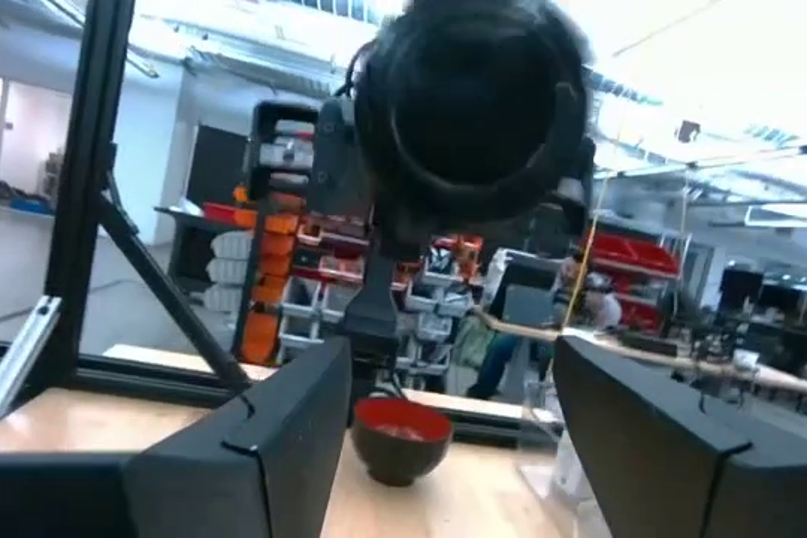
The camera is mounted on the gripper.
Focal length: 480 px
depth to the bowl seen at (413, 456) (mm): 490
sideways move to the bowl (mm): 3 left
